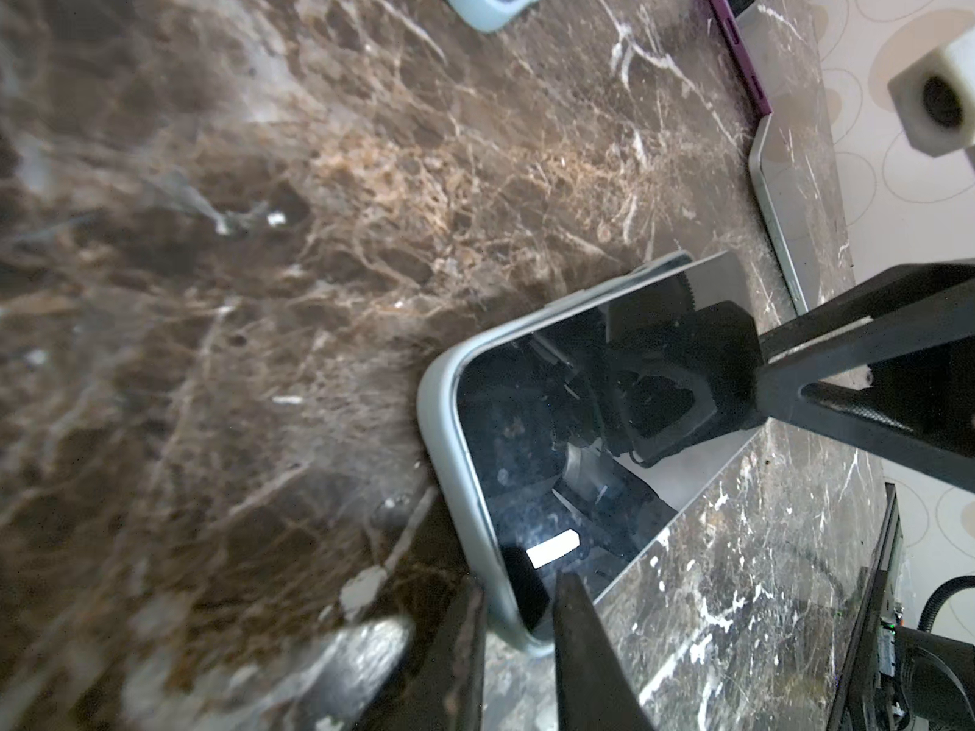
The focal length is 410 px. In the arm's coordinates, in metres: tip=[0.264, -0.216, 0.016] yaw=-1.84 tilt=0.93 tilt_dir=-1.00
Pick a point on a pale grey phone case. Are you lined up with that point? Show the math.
Pale grey phone case: at (441, 430)
Spot straight below the gripper: (516, 603)
Offset right in the picture ≈ -0.020 m
Offset up in the picture ≈ 0.036 m
Picture right, in the arm's axes = (cos(yaw), sin(yaw)) = (cos(-1.84), sin(-1.84)) = (-0.266, -0.964)
Picture up, in the arm's axes = (-sin(yaw), cos(yaw)) = (0.964, -0.266)
Move = offset right × picture right + offset up × picture up = -0.020 × (-0.266, -0.964) + 0.036 × (0.964, -0.266) = (0.040, 0.010) m
New position = tip + move = (0.264, -0.216) + (0.040, 0.010) = (0.304, -0.206) m
Length of the move = √(0.040² + 0.010²) = 0.041 m
Lined up (within 0.02 m)? 0.041 ≥ 0.02, so no
